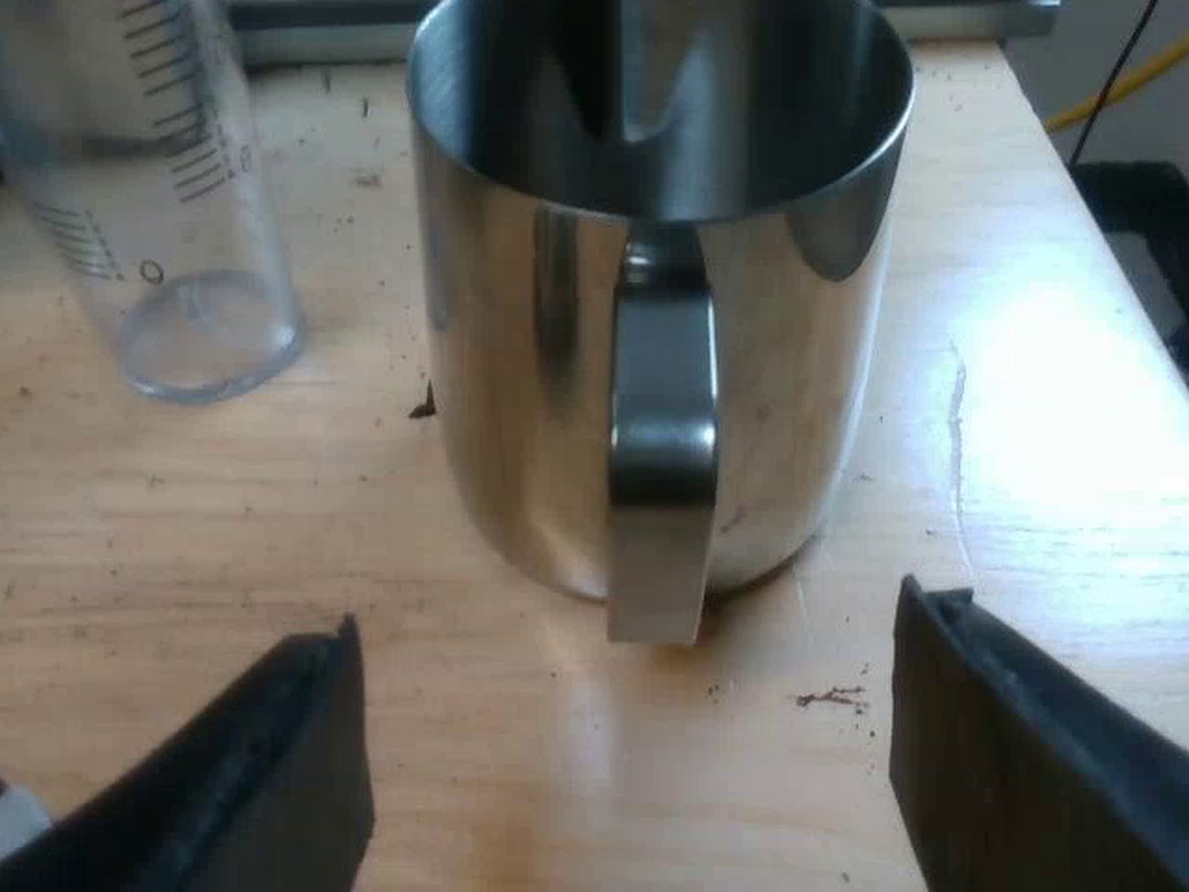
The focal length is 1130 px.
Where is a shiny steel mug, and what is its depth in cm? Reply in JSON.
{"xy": [654, 177], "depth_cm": 22.0}
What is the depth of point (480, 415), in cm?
18.8
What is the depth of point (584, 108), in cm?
21.0
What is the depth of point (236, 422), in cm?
24.2
